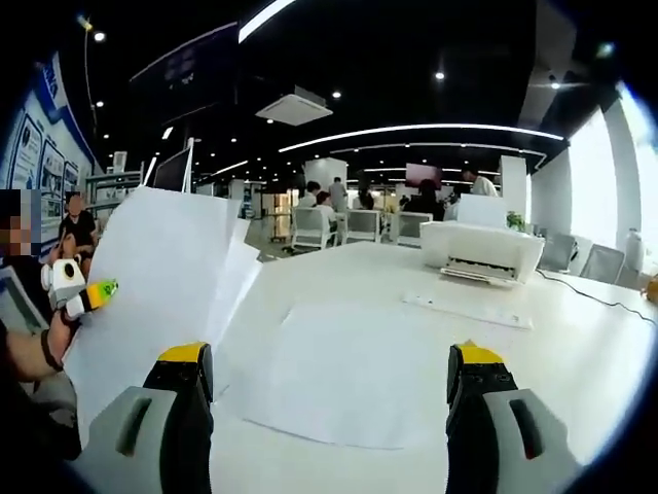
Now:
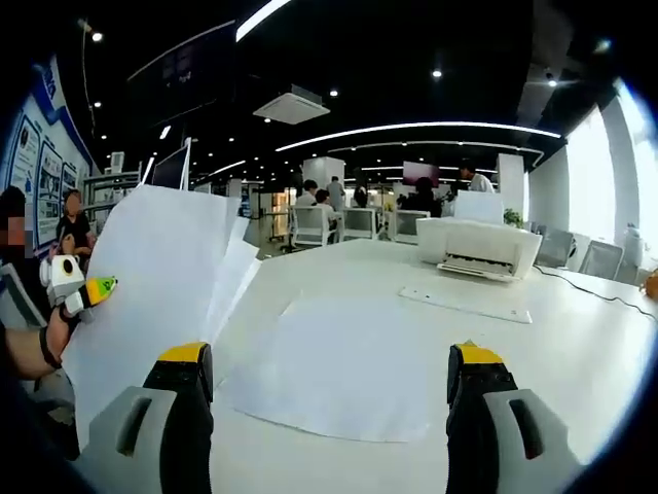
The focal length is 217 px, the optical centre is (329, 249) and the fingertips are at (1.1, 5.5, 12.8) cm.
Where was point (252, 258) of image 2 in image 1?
[253, 261]
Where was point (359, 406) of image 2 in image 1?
[361, 413]
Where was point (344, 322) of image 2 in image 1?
[348, 328]
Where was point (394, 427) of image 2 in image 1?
[395, 434]
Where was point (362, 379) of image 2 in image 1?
[364, 385]
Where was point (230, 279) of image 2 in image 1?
[232, 282]
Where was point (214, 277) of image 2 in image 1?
[215, 280]
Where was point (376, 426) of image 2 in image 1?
[378, 433]
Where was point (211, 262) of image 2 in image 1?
[211, 266]
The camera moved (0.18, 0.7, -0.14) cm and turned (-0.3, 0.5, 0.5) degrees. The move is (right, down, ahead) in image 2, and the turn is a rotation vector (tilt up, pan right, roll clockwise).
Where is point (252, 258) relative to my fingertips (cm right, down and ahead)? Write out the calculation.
In image 1: (253, 261)
Lens distortion: small
Corrected for the turn = (253, 261) rotated by (0.3, -0.5, -0.5) degrees = (251, 261)
Disparity in y = 261 - 258 = 3 px, too small to triangulate
Estimated depth ≈ 20.1 cm
Right of the camera ≈ -7.5 cm
Down from the camera ≈ 0.9 cm
Offset = (right, down, depth) - fingertips = (-7.5, 0.9, 20.1) - (1.1, 5.5, 12.8) = (-8.6, -4.6, 7.3) cm
Between the fingers? no
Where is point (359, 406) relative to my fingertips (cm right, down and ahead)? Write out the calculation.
In image 1: (361, 413)
Lens distortion: too large to triangulate
Estimated depth ≈ 16.4 cm
Right of the camera ≈ 2.8 cm
Down from the camera ≈ 14.8 cm
Offset = (right, down, depth) - fingertips = (2.8, 14.8, 16.4) - (1.1, 5.5, 12.8) = (1.7, 9.3, 3.6) cm
Between the fingers? no
